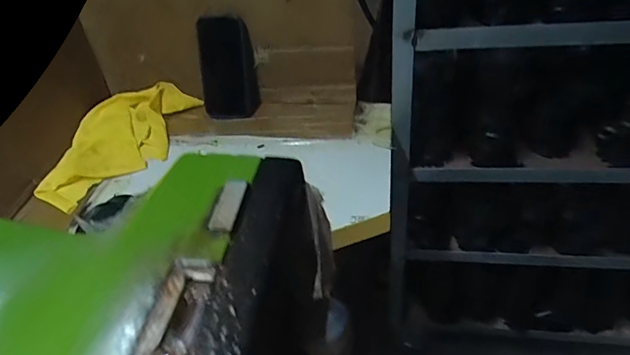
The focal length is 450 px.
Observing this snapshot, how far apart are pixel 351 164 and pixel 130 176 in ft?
1.20

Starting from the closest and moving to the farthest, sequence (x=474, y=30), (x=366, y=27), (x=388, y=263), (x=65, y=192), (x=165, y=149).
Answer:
1. (x=474, y=30)
2. (x=65, y=192)
3. (x=165, y=149)
4. (x=366, y=27)
5. (x=388, y=263)

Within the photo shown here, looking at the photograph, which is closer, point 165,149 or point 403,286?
point 165,149

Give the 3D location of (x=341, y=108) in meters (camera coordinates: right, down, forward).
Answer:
(0.049, -0.124, 0.817)

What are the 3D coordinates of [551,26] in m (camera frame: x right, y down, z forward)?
(0.311, -0.197, 0.592)

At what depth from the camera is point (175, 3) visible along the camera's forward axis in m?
0.81

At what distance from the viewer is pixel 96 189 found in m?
0.72

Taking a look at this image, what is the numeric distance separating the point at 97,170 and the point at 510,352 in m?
1.04

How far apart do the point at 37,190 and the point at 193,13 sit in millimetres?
398

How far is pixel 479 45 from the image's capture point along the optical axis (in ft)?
2.09

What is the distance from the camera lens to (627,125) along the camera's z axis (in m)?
0.69

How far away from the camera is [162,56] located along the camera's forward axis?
876mm

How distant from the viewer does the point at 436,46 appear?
2.181ft

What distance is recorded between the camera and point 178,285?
0.09 metres

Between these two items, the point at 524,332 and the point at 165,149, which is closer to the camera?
the point at 165,149

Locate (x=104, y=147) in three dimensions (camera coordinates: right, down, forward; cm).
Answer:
(-36.5, -5.1, 78.2)

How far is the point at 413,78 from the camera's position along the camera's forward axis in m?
0.76

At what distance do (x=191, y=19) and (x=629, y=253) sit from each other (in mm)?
945

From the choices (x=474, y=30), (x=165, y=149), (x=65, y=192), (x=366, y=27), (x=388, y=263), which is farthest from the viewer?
(x=388, y=263)

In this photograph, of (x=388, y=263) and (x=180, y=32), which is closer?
(x=180, y=32)

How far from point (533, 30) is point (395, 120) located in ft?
0.87

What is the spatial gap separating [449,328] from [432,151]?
510 mm

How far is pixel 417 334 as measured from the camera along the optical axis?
117.5 cm
